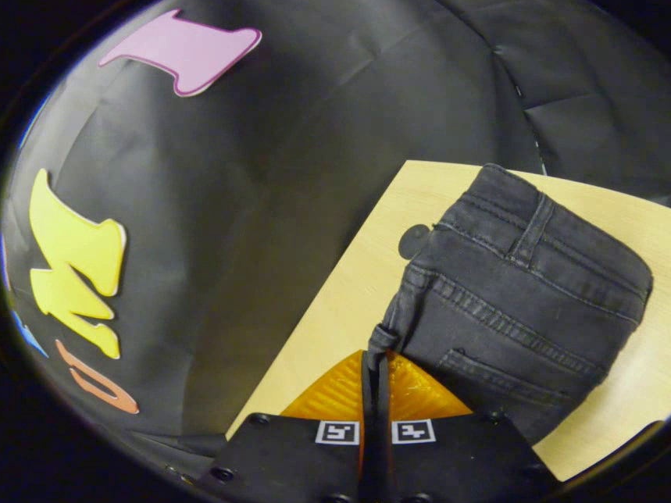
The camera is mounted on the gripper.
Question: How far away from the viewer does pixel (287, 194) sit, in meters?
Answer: 0.366 m

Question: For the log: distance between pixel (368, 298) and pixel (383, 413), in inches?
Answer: 10.9 in

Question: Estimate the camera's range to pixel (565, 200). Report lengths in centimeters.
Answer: 16.0 cm

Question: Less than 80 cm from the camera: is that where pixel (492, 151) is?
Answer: yes

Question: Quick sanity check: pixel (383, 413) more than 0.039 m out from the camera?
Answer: yes

